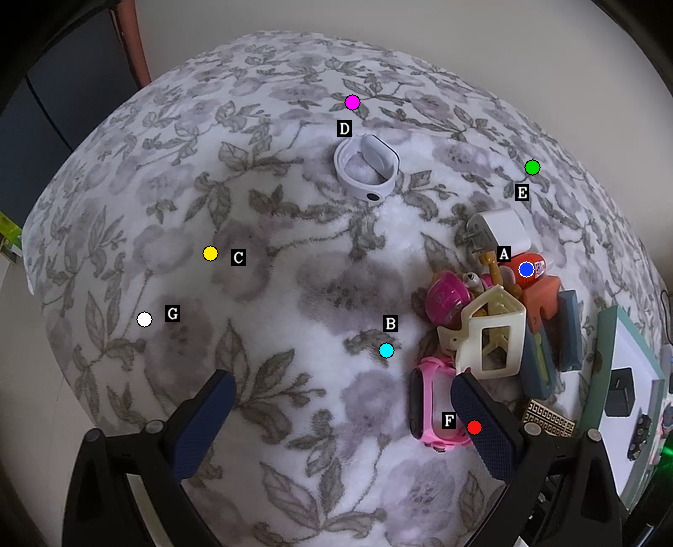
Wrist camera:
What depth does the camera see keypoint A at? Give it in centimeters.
16.2

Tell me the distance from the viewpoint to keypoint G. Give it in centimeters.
14.9

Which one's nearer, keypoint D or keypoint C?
keypoint C

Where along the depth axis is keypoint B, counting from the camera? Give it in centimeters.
15.8

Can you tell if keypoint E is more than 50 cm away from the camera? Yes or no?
No

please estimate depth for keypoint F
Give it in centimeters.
8.3

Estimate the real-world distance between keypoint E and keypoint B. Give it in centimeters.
30.5

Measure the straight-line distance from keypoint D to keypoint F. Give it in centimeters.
31.6

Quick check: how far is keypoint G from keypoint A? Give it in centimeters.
29.0

